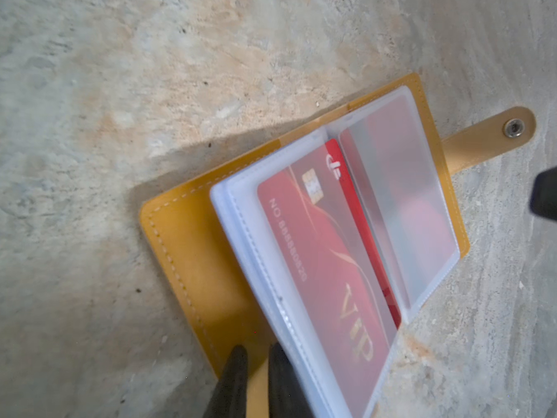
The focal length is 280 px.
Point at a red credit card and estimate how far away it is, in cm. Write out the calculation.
Location: (308, 195)
Edge pixels: (294, 162), (381, 369)
Size in the image = √((381 - 294)² + (369 - 162)²) = 225 px
Real size ≈ 8.4 cm
Depth = focal length × real size / size in the image = 280 × 8.4 / 225 = 10.5 cm
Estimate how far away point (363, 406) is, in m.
0.097
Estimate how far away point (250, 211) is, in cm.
7.9
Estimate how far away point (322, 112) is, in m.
0.127
